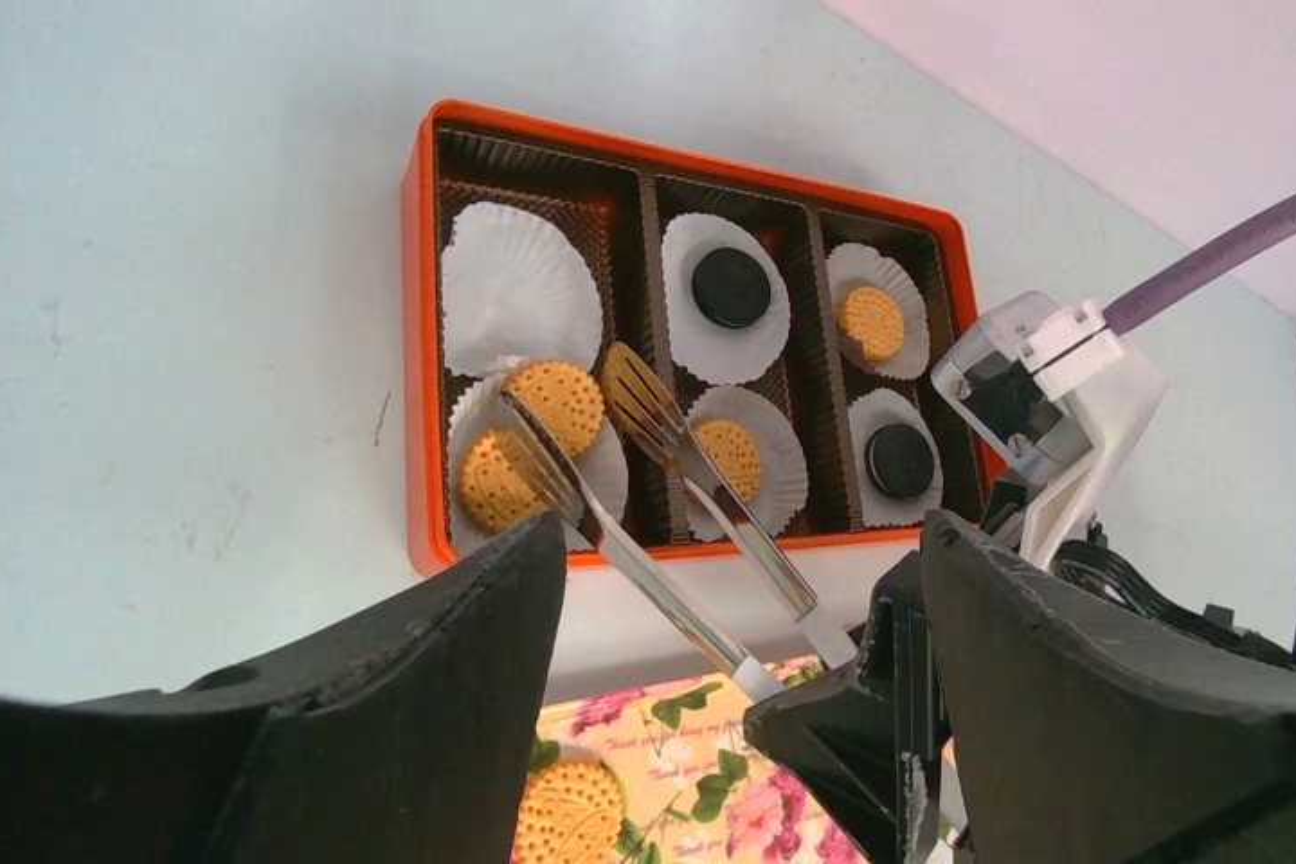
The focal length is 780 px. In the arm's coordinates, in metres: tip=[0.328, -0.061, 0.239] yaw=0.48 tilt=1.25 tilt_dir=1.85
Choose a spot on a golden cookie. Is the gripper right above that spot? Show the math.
Golden cookie: at (870, 315)
Going straight down, the gripper lands at: (470, 617)
Offset right in the image ≈ 0.223 m
Offset up in the image ≈ 0.195 m
Image right, in the arm's axes = (cos(yaw), sin(yaw)) = (cos(0.48), sin(0.48)) = (0.887, 0.462)
Image up, in the arm's axes = (-sin(yaw), cos(yaw)) = (-0.462, 0.887)
Move = offset right * image right + offset up * image up = 0.223 * (0.887, 0.462) + 0.195 * (-0.462, 0.887) = (0.108, 0.276) m
New position = tip + move = (0.328, -0.061) + (0.108, 0.276) = (0.436, 0.215) m
Distance to move = sqrt(0.108^2 + 0.276^2) = 0.296 m
Lined up (within 0.02 m)? 0.296 >= 0.02, so no
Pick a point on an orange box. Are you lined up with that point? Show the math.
Orange box: at (848, 215)
Going straight down, the gripper lands at: (470, 617)
Offset right in the image ≈ 0.182 m
Offset up in the image ≈ 0.238 m
Image right, in the arm's axes = (cos(yaw), sin(yaw)) = (cos(0.48), sin(0.48)) = (0.887, 0.462)
Image up, in the arm's axes = (-sin(yaw), cos(yaw)) = (-0.462, 0.887)
Move = offset right * image right + offset up * image up = 0.182 * (0.887, 0.462) + 0.238 * (-0.462, 0.887) = (0.051, 0.295) m
New position = tip + move = (0.328, -0.061) + (0.051, 0.295) = (0.379, 0.234) m
Distance to move = sqrt(0.051^2 + 0.295^2) = 0.299 m
Lined up (within 0.02 m)? 0.299 >= 0.02, so no
